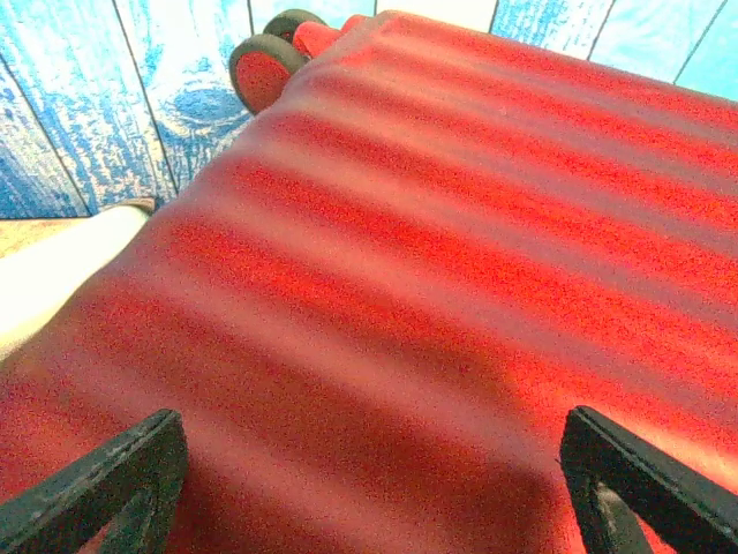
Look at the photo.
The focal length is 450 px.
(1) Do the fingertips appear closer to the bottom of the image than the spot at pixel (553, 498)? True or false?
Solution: False.
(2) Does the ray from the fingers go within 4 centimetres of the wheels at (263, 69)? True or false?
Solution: false
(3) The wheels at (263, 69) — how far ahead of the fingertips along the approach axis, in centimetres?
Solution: Close to 20.8 centimetres.
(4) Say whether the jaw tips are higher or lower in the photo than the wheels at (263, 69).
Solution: In the photo, the jaw tips appear lower than the wheels at (263, 69).
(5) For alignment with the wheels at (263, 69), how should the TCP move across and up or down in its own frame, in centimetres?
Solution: It's 6.3 centimetres to the left and 6.2 centimetres up.
